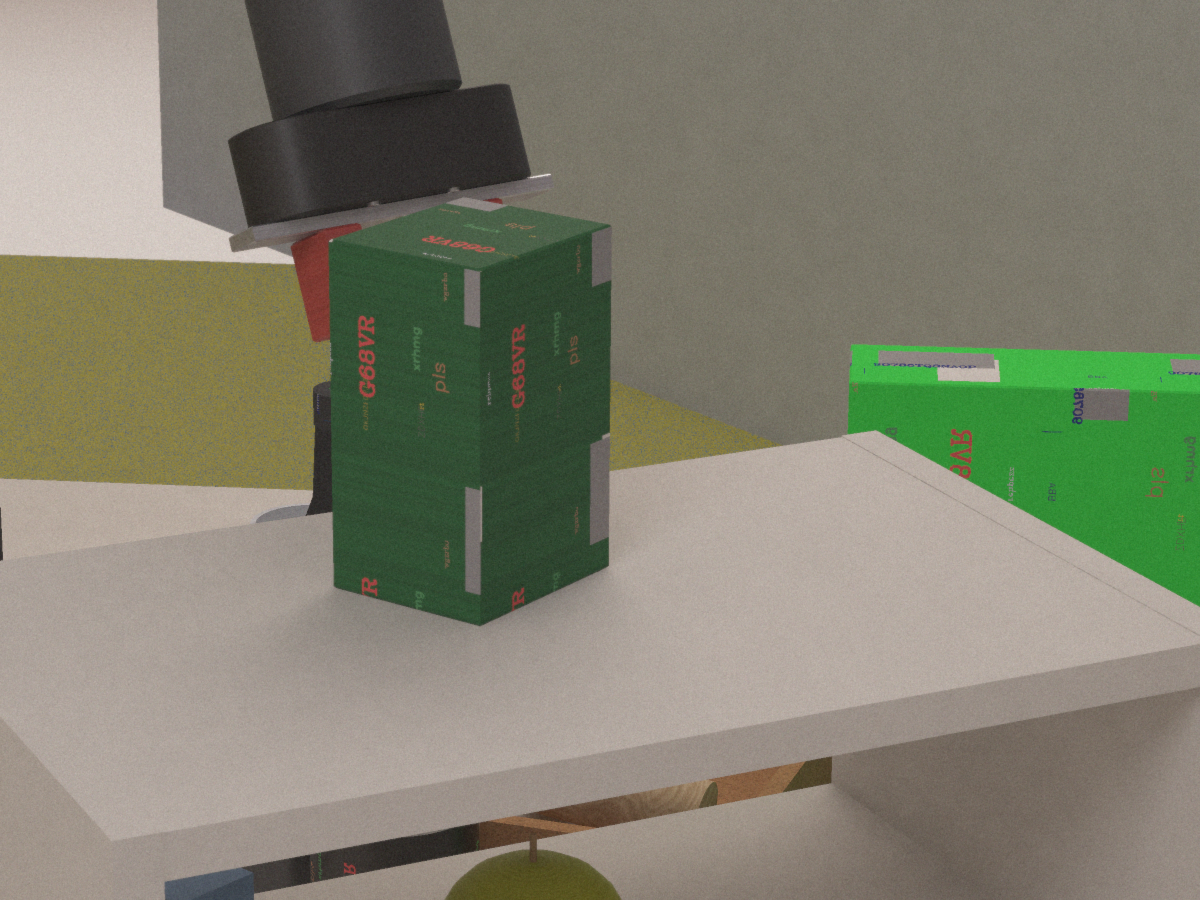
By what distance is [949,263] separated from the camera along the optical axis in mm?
5141

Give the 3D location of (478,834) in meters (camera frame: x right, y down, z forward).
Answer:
(-0.053, 0.167, 1.626)

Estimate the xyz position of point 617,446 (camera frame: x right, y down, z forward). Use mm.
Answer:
(26, -5, 5496)

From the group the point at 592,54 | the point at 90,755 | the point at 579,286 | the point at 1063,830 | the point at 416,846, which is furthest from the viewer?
the point at 592,54

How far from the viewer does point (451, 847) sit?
5.265 ft

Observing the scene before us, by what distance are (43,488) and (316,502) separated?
2.003ft

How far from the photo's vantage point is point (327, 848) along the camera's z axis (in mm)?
1121

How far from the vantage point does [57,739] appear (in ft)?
3.807

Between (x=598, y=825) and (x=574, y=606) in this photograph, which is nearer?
(x=574, y=606)

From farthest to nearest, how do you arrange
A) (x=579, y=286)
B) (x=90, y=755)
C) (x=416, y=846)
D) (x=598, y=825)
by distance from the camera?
(x=598, y=825), (x=416, y=846), (x=579, y=286), (x=90, y=755)

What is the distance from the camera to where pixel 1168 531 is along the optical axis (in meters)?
1.569

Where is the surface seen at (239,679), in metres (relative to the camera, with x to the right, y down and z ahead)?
(-0.117, 0.074, 1.211)

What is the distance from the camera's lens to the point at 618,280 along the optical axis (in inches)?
226.63

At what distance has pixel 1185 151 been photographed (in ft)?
15.565

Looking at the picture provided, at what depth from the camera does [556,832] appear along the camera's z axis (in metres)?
1.674

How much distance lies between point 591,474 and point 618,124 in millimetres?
4417

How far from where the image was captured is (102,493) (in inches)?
92.62

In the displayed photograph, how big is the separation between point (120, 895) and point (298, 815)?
2.29 inches

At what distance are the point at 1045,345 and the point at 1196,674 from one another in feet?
12.441

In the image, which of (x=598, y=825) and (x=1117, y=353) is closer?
(x=1117, y=353)

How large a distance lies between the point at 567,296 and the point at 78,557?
0.204 m

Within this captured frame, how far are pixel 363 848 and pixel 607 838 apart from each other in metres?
0.178
